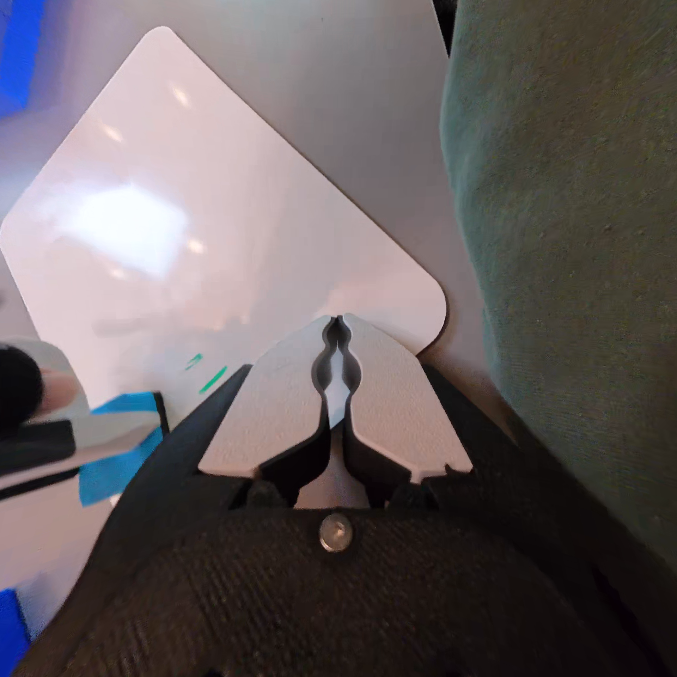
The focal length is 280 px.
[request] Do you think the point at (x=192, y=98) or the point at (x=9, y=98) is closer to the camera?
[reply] point at (x=192, y=98)
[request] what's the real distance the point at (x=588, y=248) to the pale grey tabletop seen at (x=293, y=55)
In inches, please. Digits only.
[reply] 8.3
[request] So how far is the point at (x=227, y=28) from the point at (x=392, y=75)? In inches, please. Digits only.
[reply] 5.3
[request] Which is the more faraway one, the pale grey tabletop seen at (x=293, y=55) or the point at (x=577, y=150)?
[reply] pale grey tabletop seen at (x=293, y=55)
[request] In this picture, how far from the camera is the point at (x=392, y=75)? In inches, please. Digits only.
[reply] 6.2
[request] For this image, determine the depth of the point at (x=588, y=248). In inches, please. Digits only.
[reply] 2.9
